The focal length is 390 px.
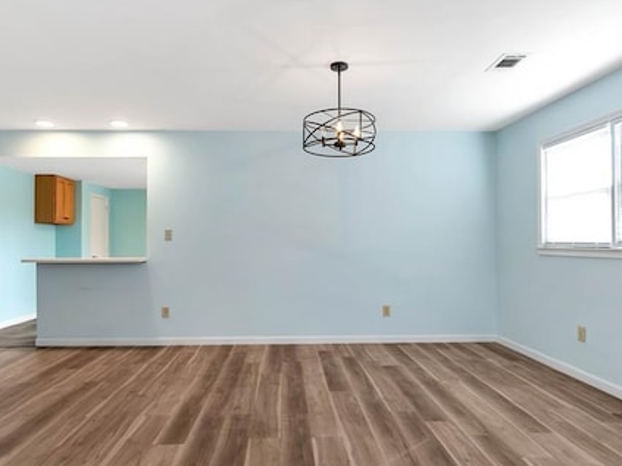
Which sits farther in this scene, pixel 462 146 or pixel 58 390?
pixel 462 146

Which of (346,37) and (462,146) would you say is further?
(462,146)

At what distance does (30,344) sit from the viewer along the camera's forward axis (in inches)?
167

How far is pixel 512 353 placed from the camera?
13.3 feet

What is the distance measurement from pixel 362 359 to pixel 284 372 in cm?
85

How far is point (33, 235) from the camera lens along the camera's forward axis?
227 inches

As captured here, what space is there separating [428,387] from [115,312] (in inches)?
133

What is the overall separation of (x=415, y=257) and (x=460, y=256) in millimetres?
533

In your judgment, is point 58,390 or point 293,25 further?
point 58,390

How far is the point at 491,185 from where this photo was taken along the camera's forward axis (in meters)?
4.62

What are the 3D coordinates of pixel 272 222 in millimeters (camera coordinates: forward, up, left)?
(4401, 119, 452)

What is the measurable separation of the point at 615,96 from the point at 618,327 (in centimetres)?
170

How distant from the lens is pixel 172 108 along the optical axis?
358cm

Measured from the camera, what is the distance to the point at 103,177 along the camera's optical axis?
5.84 m

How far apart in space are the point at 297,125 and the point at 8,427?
3480 mm

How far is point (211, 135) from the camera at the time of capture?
4.37 metres

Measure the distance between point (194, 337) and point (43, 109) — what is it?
2.75 metres

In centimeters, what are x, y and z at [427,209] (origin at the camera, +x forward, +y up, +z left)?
(454, 27, -133)

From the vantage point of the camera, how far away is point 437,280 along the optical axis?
454cm

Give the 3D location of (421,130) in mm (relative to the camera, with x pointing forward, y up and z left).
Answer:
(4509, 1184, -1250)

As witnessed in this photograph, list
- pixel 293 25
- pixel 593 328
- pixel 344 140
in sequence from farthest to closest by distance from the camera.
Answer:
pixel 593 328, pixel 344 140, pixel 293 25

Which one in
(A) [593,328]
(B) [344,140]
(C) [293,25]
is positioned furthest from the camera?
(A) [593,328]

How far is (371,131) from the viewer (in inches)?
172
